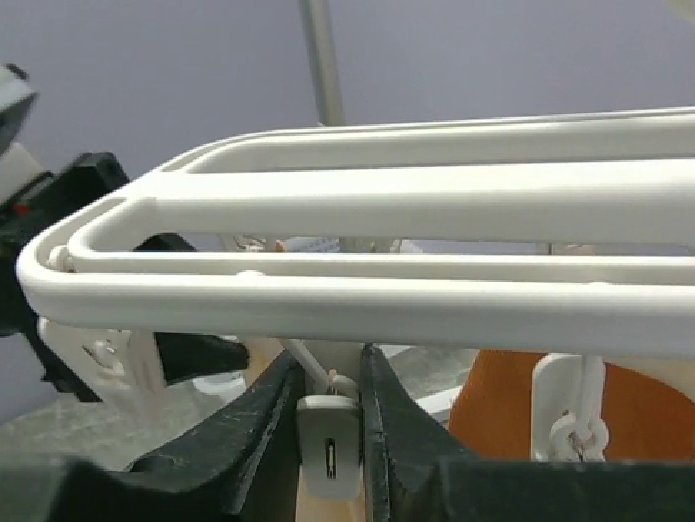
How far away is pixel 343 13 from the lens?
730 millimetres

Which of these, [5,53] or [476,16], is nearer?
[476,16]

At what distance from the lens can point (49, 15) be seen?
0.665m

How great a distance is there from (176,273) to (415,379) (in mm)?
635

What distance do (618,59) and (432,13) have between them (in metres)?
0.222

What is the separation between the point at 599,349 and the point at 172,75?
0.761 meters

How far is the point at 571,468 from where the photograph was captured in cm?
3.2

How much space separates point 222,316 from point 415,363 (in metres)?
0.662

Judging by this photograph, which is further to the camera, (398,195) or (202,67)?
(202,67)

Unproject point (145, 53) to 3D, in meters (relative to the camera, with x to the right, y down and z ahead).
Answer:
(-0.259, -0.264, 0.731)

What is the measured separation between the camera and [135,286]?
118 millimetres

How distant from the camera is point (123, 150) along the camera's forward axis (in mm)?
761

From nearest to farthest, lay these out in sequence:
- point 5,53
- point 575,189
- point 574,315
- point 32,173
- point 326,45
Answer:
point 574,315
point 575,189
point 32,173
point 326,45
point 5,53

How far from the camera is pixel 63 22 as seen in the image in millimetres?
674

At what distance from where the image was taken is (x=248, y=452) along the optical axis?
0.080 meters

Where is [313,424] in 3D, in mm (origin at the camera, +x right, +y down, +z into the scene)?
(-8, 37, 124)

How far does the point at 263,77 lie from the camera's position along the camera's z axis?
0.822 metres

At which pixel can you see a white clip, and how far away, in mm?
(332, 451), 127 mm
